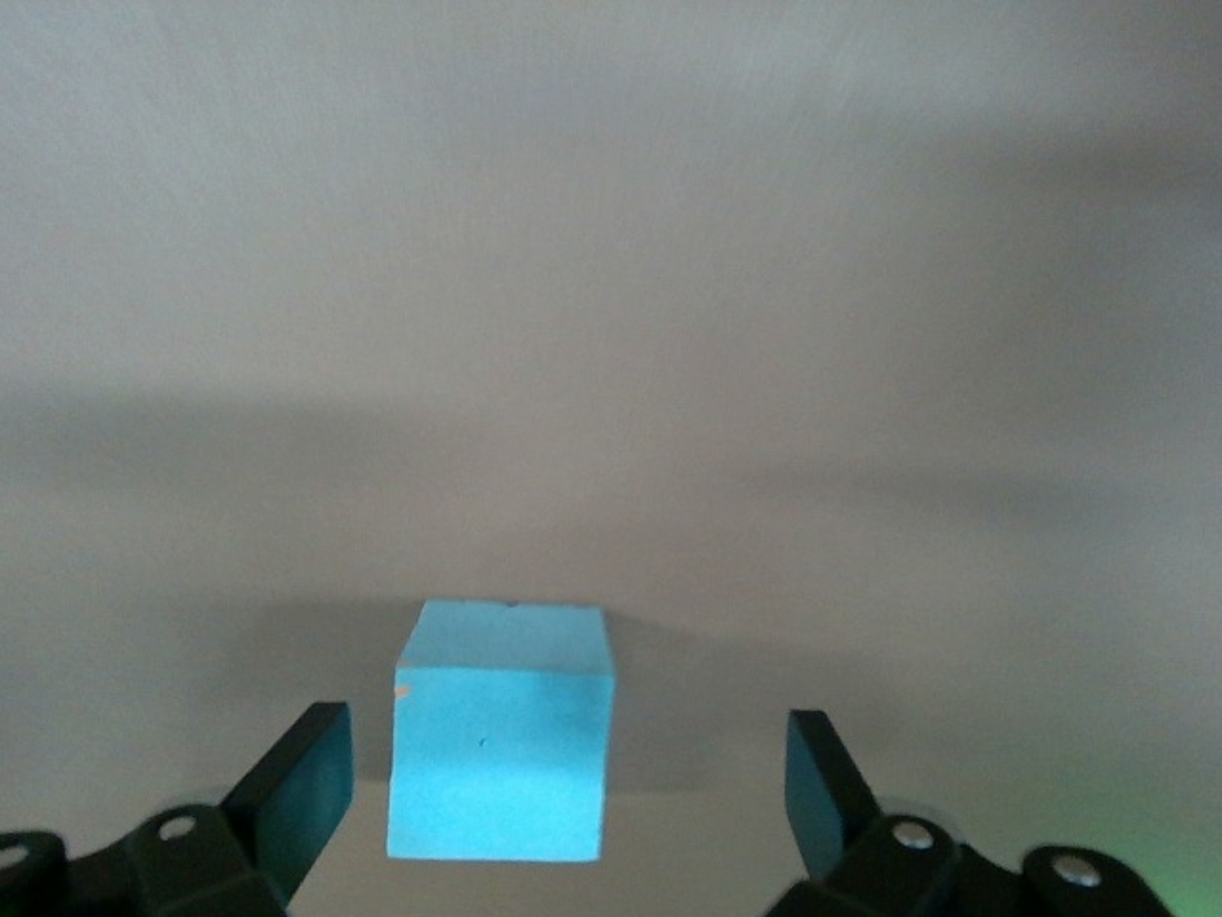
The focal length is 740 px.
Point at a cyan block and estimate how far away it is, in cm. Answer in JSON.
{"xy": [505, 736], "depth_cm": 20.5}
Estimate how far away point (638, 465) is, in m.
0.25
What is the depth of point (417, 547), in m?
0.25
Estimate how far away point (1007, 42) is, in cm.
22.2
